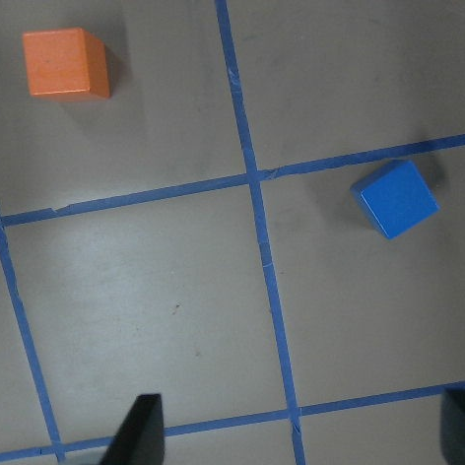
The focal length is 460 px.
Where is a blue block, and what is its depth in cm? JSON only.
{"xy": [393, 196], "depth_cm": 37.5}
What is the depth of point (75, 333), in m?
0.450
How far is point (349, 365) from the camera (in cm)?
45.4
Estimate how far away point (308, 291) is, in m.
0.441
